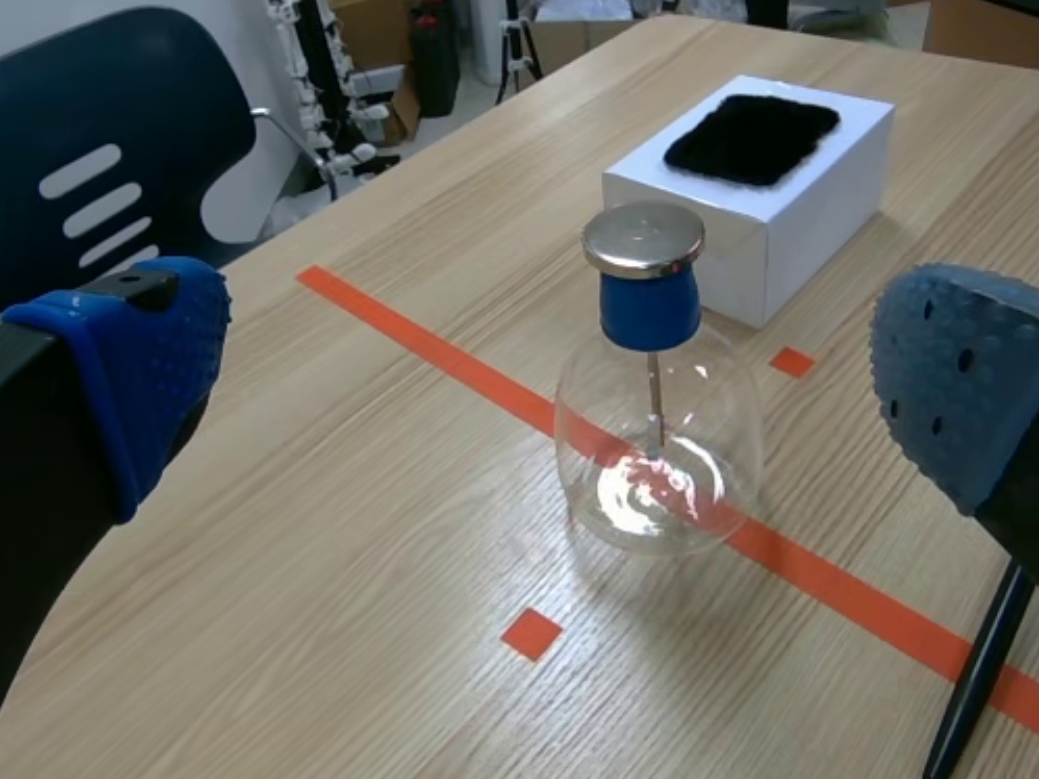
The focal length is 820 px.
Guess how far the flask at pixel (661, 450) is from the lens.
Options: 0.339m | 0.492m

0.339m

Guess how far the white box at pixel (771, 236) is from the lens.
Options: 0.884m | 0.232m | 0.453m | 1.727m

0.453m

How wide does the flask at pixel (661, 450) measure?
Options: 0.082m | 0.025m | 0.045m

0.082m

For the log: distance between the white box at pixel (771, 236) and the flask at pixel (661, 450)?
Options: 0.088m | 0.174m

0.174m

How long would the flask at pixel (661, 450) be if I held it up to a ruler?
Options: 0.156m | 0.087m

0.156m

